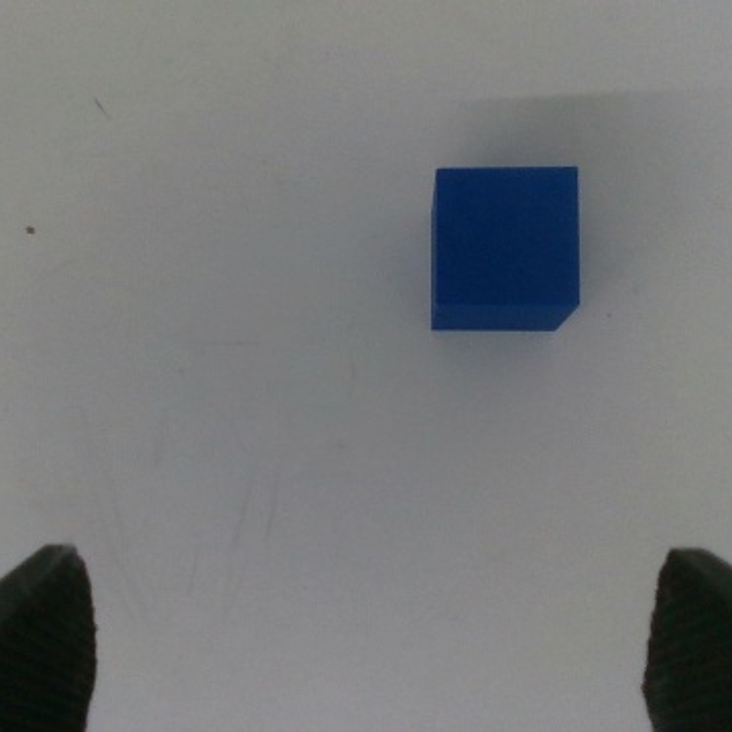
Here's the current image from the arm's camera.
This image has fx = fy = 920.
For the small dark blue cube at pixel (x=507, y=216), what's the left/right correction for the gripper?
right 6 centimetres

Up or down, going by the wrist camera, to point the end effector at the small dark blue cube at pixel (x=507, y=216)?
up

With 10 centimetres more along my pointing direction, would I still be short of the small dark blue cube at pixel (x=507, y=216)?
yes

